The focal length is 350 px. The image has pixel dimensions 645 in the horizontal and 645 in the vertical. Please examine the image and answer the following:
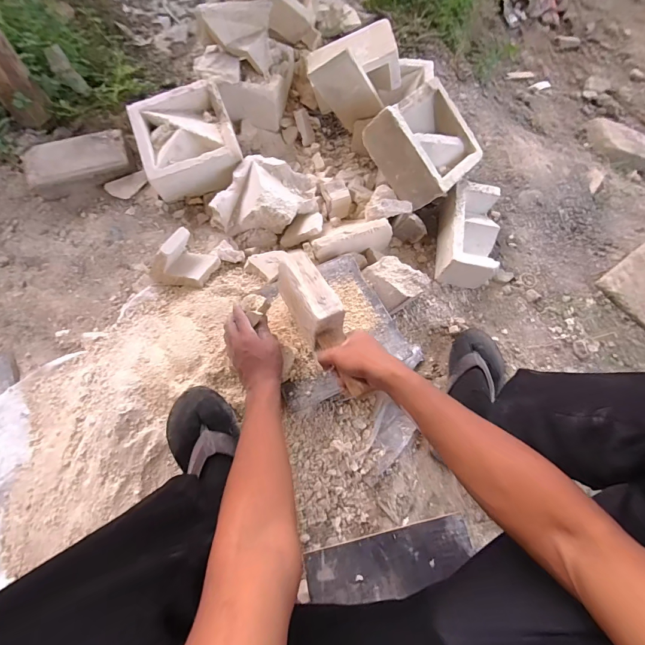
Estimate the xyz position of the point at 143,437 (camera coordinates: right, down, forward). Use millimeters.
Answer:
(-289, 186, 566)

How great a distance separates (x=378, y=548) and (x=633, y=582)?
334mm

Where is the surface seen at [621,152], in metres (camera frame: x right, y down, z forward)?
(0.915, -0.520, 1.069)

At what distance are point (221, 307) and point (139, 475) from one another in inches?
12.14

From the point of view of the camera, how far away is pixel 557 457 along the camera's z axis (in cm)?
44.2

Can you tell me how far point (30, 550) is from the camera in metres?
0.557

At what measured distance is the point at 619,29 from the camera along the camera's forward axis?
1448mm

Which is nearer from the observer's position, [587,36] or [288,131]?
[288,131]

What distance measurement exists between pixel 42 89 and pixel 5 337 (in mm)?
598

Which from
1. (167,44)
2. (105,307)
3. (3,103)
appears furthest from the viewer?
(167,44)

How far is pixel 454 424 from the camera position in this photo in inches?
14.92

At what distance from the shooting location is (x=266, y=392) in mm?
490

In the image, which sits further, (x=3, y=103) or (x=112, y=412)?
(x=3, y=103)

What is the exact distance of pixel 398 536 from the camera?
51.4cm

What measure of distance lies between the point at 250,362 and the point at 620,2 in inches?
87.10

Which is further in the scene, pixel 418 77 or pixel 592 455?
pixel 418 77

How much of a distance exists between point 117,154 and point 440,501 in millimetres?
984

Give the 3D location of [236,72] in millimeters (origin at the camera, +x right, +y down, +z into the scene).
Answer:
(-195, -569, 796)

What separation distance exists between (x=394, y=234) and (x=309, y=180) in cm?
21.8

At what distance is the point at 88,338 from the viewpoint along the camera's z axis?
0.684 metres

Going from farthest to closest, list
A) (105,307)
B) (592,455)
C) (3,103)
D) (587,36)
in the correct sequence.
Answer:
(587,36) > (3,103) > (105,307) > (592,455)

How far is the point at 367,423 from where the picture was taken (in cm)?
65.4

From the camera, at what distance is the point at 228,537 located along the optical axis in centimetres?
29.7
